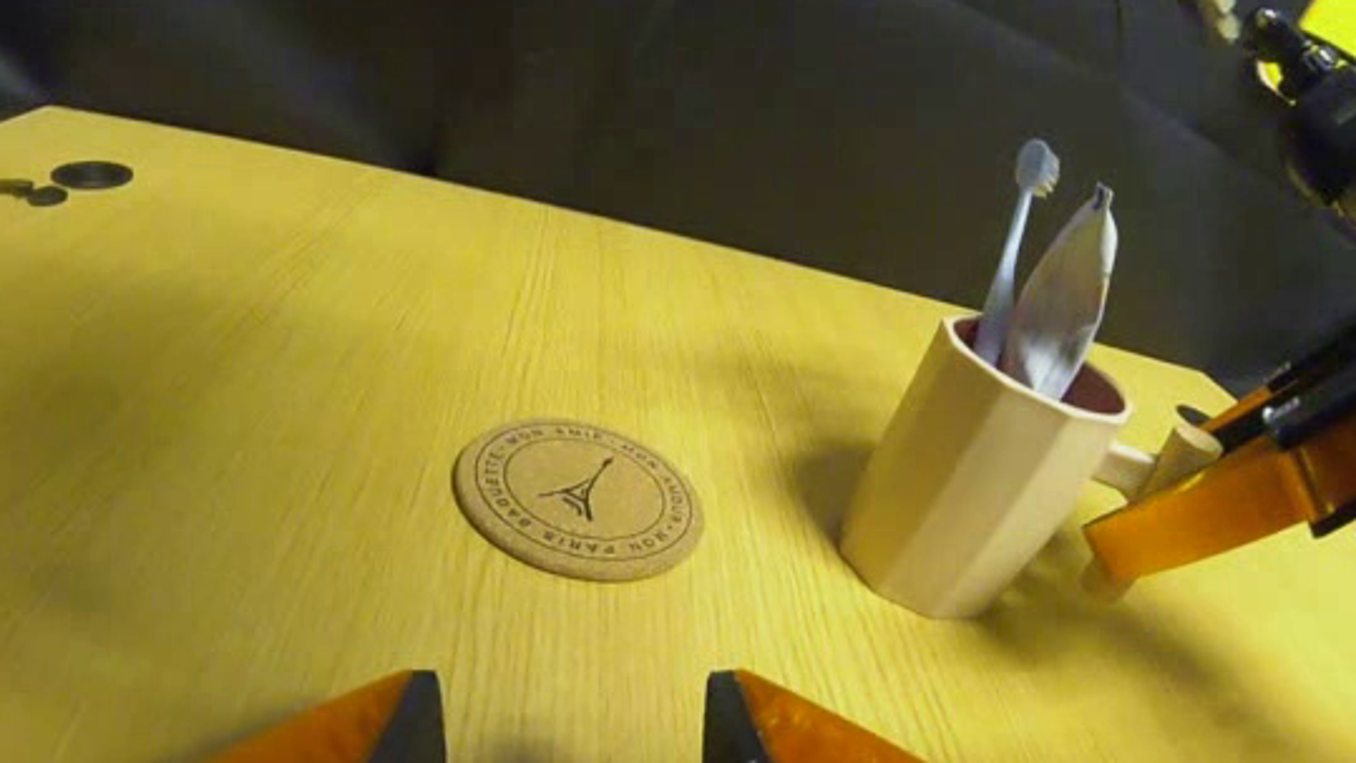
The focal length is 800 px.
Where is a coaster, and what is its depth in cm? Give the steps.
Location: (577, 502)
Opposite edges: (455, 464), (696, 536)
Span in the image = sqrt((696 - 455)^2 + (536 - 464)^2) = 252 px
True span: about 9.2 cm
Depth = focal length * true span / span in the image = 800 * 9.2 / 252 = 29.2 cm
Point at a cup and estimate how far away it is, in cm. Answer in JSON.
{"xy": [979, 469], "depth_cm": 24.0}
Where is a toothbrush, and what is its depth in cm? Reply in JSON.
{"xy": [989, 331], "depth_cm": 27.2}
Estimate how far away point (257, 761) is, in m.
0.103
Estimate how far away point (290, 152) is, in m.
0.574
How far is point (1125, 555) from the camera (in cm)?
23.5
